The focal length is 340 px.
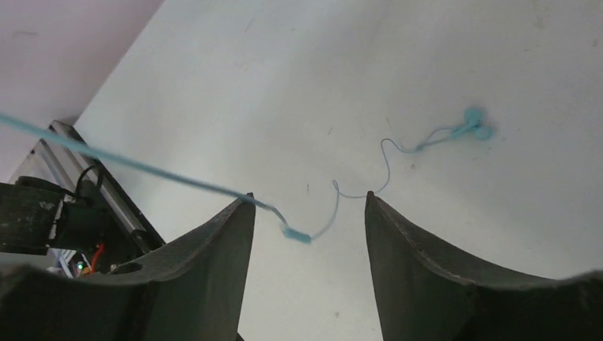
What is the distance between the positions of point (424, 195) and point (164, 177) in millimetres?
356

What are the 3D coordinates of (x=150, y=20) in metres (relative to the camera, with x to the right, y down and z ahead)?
(-0.285, -0.285, 0.647)

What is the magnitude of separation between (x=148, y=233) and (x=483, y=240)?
1.353ft

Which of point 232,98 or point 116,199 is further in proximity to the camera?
point 116,199

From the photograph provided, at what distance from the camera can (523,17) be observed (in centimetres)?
33.4

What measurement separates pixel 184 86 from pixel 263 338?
383 millimetres

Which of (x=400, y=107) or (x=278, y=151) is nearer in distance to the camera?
(x=400, y=107)

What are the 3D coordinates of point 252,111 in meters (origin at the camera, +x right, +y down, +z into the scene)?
(-0.065, -0.078, 0.457)

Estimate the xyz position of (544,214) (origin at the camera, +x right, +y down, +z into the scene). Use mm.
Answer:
(202, 36, 275)

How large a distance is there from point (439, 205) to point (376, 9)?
260 millimetres

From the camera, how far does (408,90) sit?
36.5 cm

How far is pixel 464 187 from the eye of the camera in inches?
12.20

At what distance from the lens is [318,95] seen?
16.42 inches

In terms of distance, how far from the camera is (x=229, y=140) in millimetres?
460

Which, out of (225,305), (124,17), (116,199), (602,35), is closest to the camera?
(225,305)

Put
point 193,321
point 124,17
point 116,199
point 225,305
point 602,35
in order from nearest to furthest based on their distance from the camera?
point 193,321
point 225,305
point 602,35
point 116,199
point 124,17

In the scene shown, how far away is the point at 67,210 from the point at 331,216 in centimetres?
35.2

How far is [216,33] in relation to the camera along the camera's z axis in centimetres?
54.6

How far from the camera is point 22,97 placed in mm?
626

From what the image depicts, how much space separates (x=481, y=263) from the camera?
0.078m

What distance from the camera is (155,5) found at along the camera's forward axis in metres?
0.695

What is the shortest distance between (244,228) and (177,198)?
14.58 inches

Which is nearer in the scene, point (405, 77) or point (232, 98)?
point (405, 77)
